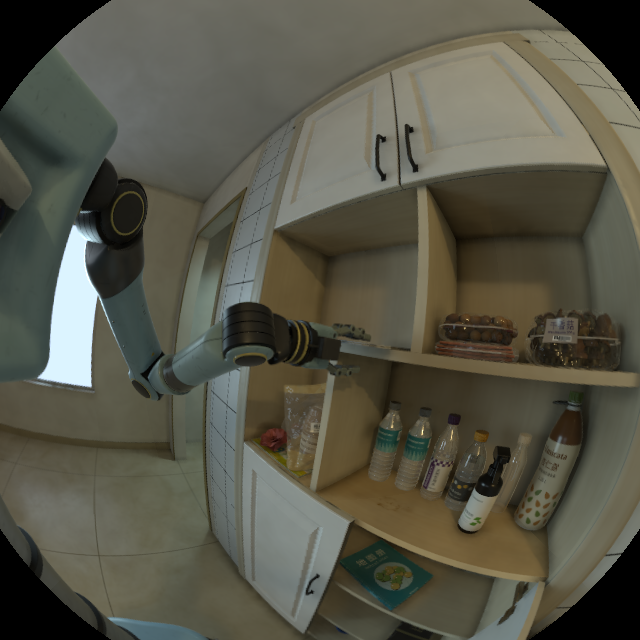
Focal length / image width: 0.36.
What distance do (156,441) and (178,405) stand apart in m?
0.580

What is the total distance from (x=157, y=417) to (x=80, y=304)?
1.266 meters

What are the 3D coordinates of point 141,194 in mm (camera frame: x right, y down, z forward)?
(-258, -182, 227)

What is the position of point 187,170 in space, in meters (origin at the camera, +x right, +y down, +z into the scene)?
(-1.058, -1.193, 1.352)

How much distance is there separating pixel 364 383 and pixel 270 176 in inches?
36.73

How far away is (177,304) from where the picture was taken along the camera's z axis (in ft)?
6.042

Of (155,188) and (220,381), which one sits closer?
(220,381)

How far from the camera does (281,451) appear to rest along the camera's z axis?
633 millimetres

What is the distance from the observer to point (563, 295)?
1.091 ft

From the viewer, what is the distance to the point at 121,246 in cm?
23.6

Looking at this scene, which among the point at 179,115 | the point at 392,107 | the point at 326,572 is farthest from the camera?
the point at 179,115

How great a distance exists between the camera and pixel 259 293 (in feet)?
2.321

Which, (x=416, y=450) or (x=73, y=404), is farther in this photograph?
(x=73, y=404)

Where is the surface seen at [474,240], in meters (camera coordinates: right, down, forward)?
(0.436, -0.224, 0.521)

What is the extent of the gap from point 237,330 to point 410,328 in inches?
20.72

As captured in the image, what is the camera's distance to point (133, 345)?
31.4 cm

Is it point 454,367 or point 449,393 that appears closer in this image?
point 454,367

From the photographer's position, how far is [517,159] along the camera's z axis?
0.223 m

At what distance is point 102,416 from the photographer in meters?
1.268

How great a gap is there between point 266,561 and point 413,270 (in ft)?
3.863

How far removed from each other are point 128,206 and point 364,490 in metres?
0.750

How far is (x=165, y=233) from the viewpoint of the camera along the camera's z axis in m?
1.681

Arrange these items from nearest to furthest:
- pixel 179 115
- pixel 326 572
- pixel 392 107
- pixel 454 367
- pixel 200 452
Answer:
pixel 454 367, pixel 326 572, pixel 392 107, pixel 179 115, pixel 200 452
